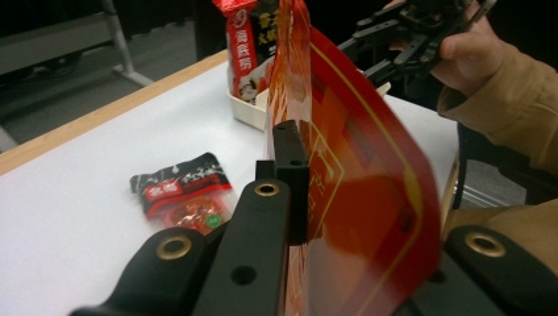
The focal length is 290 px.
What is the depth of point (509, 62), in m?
0.313
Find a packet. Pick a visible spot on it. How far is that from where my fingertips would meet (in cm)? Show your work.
Where the fingertips would meet: pixel (291, 145), depth ≈ 10.8 cm
Packet: pixel (187, 195), depth ≈ 35.8 cm
Ahead = object depth - fingertip depth = 35.8 - 10.8 = 25.0 cm
Right of the fingertips ≈ -11.9 cm
Down from the fingertips ≈ 5.1 cm
Distance = √(ahead² + right² + down²) = √(25.0² + (-11.9)² + 5.1²) = 28.2 cm
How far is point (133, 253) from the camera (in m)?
0.313
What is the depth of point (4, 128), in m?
1.409
